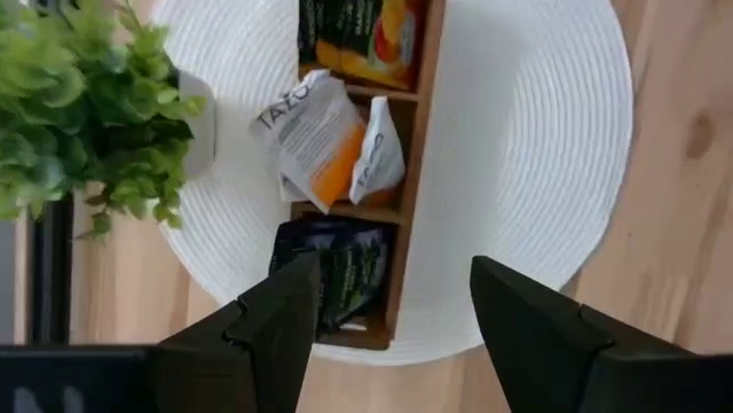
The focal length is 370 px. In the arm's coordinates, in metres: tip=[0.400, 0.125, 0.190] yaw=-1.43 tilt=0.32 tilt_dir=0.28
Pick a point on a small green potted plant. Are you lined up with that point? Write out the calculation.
Small green potted plant: pixel (79, 103)
Spot straight below the gripper: (395, 232)
Error right in the image: about -0.125 m
Error up in the image: about 0.060 m
Image right, in the arm's axes = (cos(yaw), sin(yaw)) = (cos(-1.43), sin(-1.43)) = (0.140, -0.990)
Image up, in the arm's axes = (-sin(yaw), cos(yaw)) = (0.990, 0.140)
Move = error right * image right + error up * image up = -0.125 * (0.140, -0.990) + 0.060 * (0.990, 0.140) = (0.042, 0.132) m
Goal = tip + move = (0.400, 0.125) + (0.042, 0.132) = (0.442, 0.257) m
Distance to move = sqrt(0.042^2 + 0.132^2) = 0.139 m
Lined up (within 0.02 m)? 0.139 >= 0.02, so no
